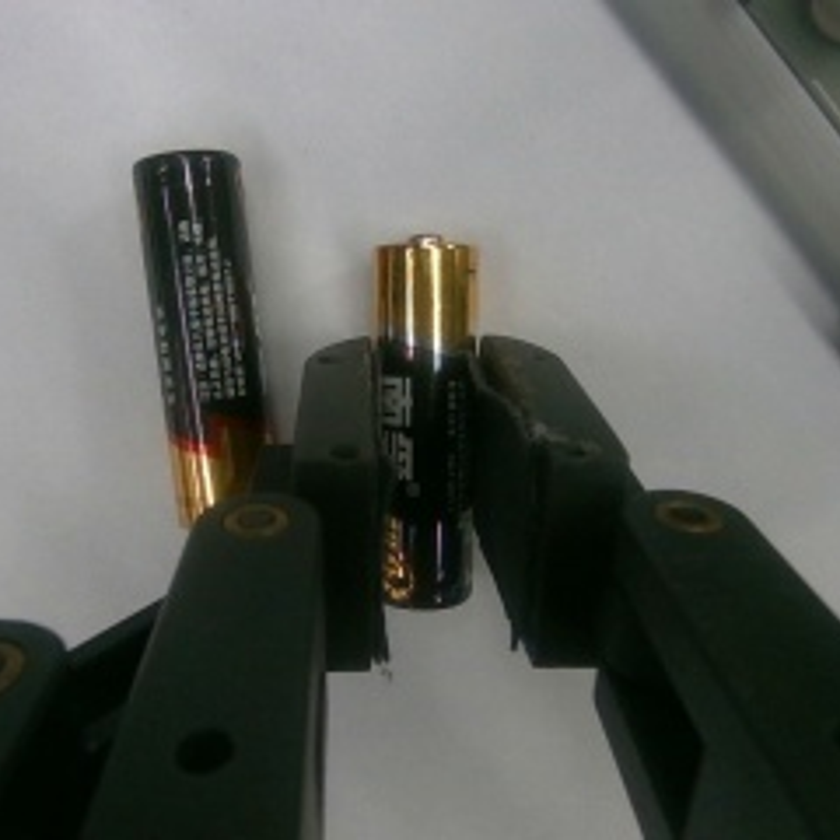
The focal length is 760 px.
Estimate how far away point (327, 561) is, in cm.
7.6
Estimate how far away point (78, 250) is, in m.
0.108
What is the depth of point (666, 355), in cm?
11.1
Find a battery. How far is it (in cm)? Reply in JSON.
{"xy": [187, 183], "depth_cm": 9.4}
